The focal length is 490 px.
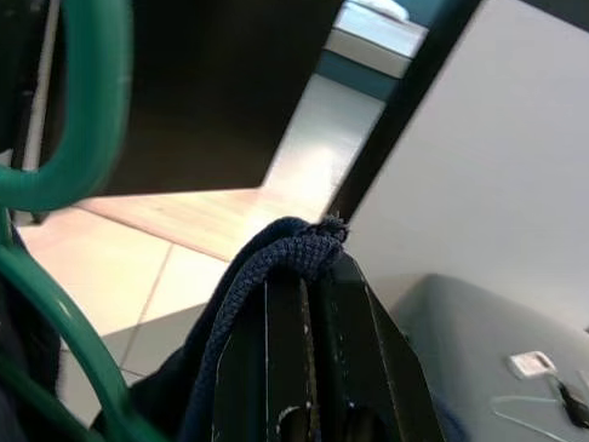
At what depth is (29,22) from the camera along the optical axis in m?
0.932

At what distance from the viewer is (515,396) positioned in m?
1.029

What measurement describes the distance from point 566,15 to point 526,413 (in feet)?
2.570

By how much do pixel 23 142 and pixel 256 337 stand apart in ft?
3.936

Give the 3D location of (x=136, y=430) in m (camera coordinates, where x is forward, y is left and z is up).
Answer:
(0.105, 0.034, -0.045)

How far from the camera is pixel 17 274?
9.2 cm

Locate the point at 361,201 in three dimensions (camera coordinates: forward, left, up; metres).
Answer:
(1.192, -0.161, 0.050)

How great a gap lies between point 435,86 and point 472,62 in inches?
3.33

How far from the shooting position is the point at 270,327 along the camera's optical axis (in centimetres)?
7.4

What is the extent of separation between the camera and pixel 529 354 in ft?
3.690

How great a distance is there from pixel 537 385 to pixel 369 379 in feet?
3.832

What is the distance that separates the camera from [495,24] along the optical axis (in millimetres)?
973

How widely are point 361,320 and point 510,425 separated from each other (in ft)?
3.427

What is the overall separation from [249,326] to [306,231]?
20 mm

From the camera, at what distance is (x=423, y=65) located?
3.475 ft

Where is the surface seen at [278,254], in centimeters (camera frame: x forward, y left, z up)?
(8.2, 0.3, -0.5)

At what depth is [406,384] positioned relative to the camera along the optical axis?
0.234ft

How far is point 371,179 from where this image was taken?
115.6 centimetres
